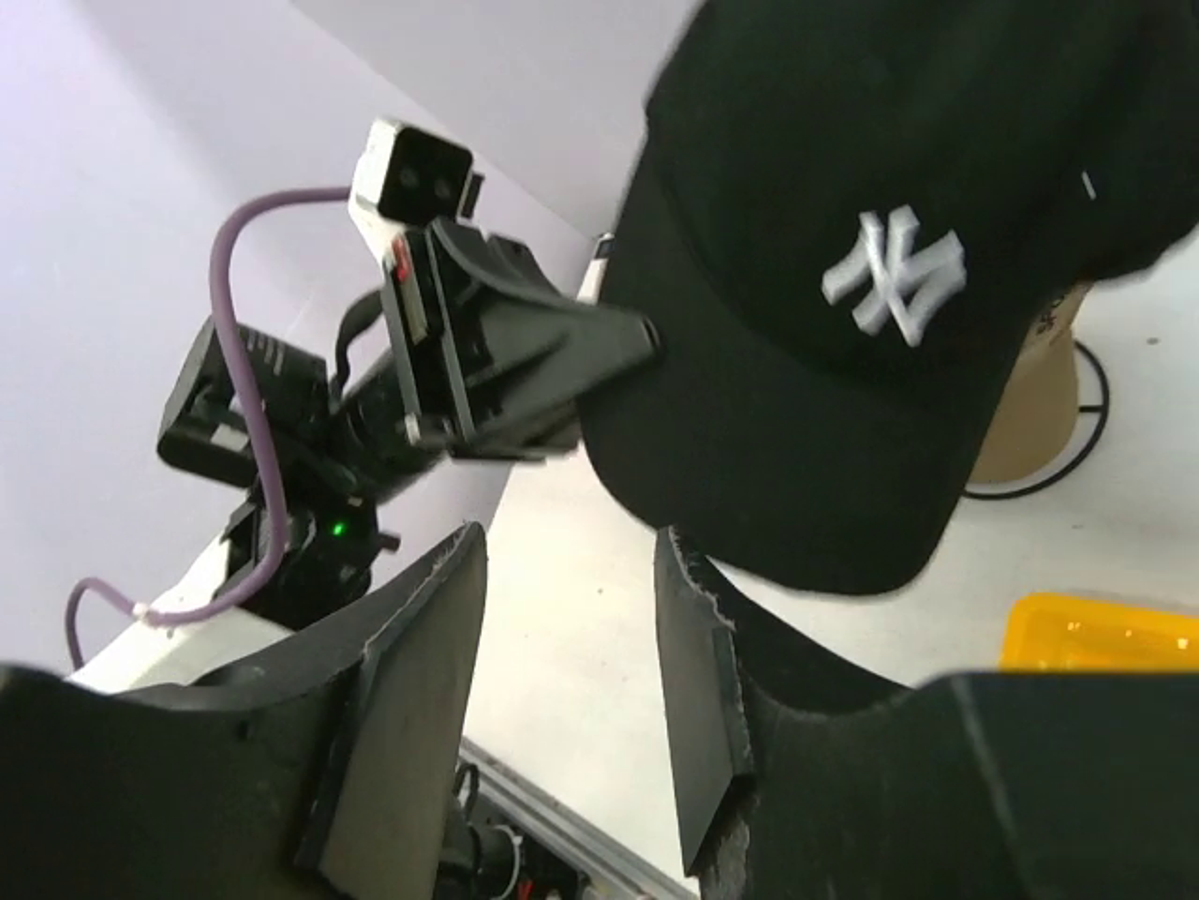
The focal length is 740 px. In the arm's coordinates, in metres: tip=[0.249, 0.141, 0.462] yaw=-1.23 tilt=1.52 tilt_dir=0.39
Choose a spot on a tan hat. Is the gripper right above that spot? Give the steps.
Tan hat: at (1035, 420)
Going straight down, the gripper lands at: (1137, 818)
Error right in the picture ≈ 0.038 m (measured in the arm's xy plane; from this camera angle, the point appears left of the landing spot)
Error up in the picture ≈ 0.227 m
Picture right, in the arm's axes = (cos(yaw), sin(yaw)) = (cos(-1.23), sin(-1.23)) = (0.334, -0.942)
Picture up, in the arm's axes = (-sin(yaw), cos(yaw)) = (0.942, 0.334)
Move = error right * picture right + error up * picture up = 0.038 * (0.334, -0.942) + 0.227 * (0.942, 0.334) = (0.227, 0.040) m
Target = tip + move = (0.249, 0.141) + (0.227, 0.040) = (0.476, 0.181) m
Length of the move = sqrt(0.227^2 + 0.040^2) = 0.230 m
Lined up (within 0.02 m)? 0.230 >= 0.02, so no
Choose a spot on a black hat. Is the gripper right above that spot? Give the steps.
Black hat: at (875, 182)
Going straight down, the gripper lands at: (1137, 818)
Error right in the picture ≈ 0.067 m (measured in the arm's xy plane; from this camera angle, the point appears left of the landing spot)
Error up in the picture ≈ 0.102 m
Picture right, in the arm's axes = (cos(yaw), sin(yaw)) = (cos(-1.23), sin(-1.23)) = (0.334, -0.942)
Picture up, in the arm's axes = (-sin(yaw), cos(yaw)) = (0.942, 0.334)
Move = error right * picture right + error up * picture up = 0.067 * (0.334, -0.942) + 0.102 * (0.942, 0.334) = (0.118, -0.029) m
Target = tip + move = (0.249, 0.141) + (0.118, -0.029) = (0.367, 0.112) m
Length of the move = sqrt(0.118^2 + (-0.029)^2) = 0.122 m
Lined up (within 0.02 m)? 0.122 >= 0.02, so no
